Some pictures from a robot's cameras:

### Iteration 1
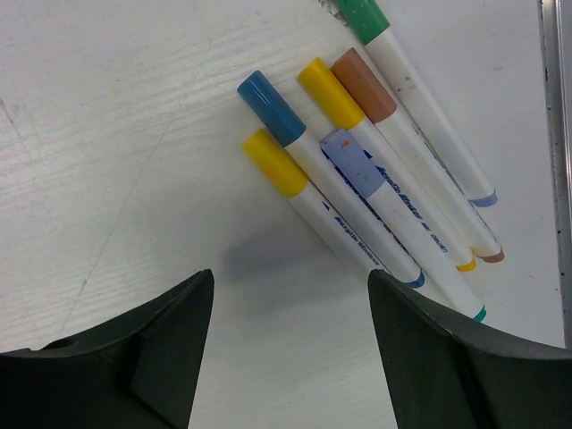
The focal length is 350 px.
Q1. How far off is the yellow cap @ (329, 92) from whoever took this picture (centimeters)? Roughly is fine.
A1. Around 14 centimetres

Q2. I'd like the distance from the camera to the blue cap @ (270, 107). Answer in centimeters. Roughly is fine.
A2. Around 14 centimetres

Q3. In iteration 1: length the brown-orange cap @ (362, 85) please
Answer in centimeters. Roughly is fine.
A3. Around 3 centimetres


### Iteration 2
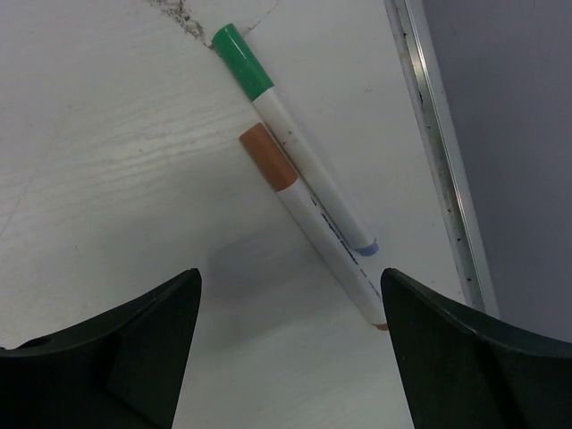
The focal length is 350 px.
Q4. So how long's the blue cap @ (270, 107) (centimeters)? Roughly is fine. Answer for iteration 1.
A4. Around 3 centimetres

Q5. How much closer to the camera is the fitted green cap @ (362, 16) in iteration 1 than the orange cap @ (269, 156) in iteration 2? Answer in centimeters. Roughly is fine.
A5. 2 centimetres

